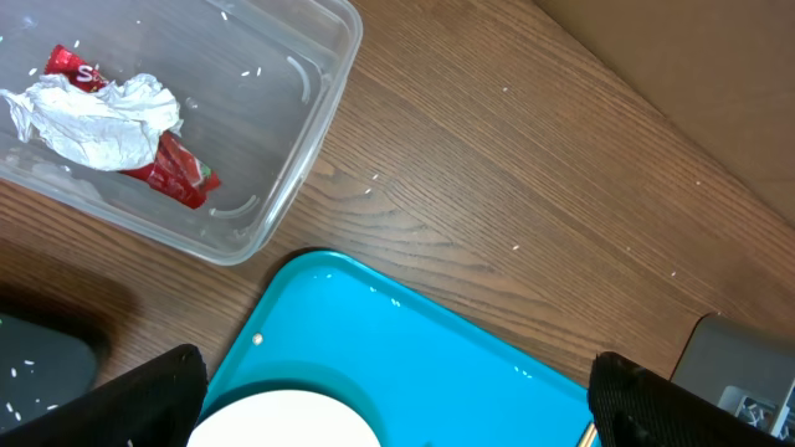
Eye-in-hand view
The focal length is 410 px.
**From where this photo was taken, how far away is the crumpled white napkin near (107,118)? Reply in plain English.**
The crumpled white napkin near (107,118) is at a depth of 26.4 cm.

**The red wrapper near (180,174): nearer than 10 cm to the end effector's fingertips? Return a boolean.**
false

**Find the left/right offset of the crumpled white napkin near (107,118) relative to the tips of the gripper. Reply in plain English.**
The arm's lateral step to align the jaws with the crumpled white napkin near (107,118) is 19.3 cm to the left.

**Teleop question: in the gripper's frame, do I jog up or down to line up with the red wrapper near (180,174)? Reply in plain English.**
To aim directly at the red wrapper near (180,174), the end effector must shift, in its own frame, down.

